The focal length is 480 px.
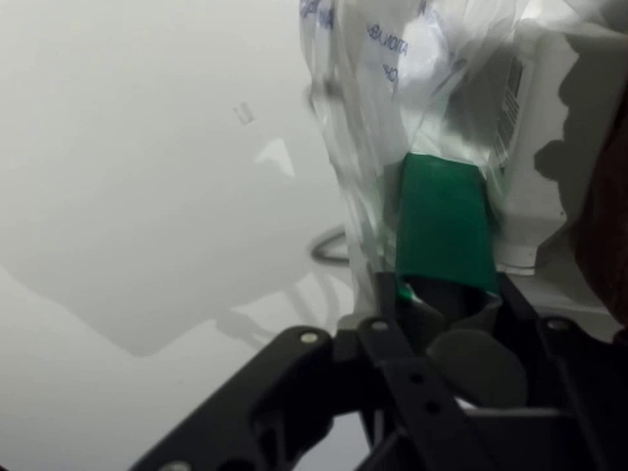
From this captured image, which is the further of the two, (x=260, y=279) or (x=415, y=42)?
(x=260, y=279)

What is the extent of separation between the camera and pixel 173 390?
374 mm

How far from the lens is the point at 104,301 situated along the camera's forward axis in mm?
340

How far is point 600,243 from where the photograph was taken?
166mm

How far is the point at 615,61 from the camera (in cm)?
14.8

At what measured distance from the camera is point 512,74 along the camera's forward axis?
17.8 cm

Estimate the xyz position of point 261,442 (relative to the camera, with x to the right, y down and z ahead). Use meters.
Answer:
(-0.010, 0.041, 0.095)

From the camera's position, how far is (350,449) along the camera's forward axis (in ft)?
1.213

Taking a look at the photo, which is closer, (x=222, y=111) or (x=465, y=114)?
(x=465, y=114)

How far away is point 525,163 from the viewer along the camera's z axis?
169 millimetres

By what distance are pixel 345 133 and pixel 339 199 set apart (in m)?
0.094

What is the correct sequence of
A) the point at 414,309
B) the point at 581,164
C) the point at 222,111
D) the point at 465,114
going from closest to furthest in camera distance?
the point at 414,309 < the point at 581,164 < the point at 465,114 < the point at 222,111

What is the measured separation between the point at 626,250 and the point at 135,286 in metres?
0.283

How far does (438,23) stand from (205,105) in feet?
0.399

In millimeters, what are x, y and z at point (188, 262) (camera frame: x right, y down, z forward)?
(-78, 17, 306)

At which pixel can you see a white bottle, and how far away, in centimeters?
(541, 163), 16.8 centimeters

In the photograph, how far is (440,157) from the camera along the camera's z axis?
210 mm

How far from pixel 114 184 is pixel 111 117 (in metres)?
0.041
